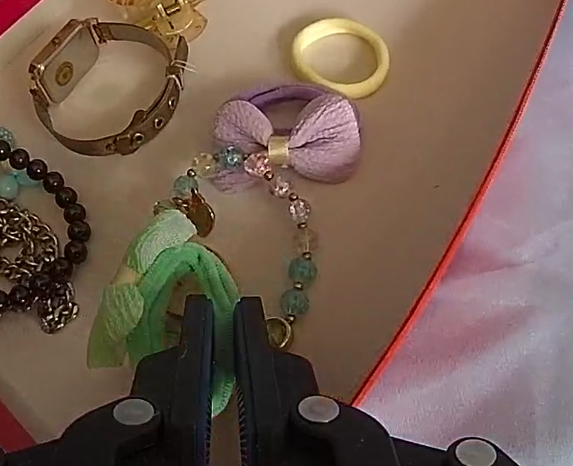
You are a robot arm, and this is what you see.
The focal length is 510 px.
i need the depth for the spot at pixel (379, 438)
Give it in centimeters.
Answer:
7.7 cm
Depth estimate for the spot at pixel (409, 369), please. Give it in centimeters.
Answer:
13.3 cm
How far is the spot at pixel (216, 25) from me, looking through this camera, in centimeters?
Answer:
19.9 cm
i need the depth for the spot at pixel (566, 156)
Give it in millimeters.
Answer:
161 mm
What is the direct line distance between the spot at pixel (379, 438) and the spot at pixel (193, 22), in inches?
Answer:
6.9 in
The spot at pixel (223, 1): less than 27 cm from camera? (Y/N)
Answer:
Y
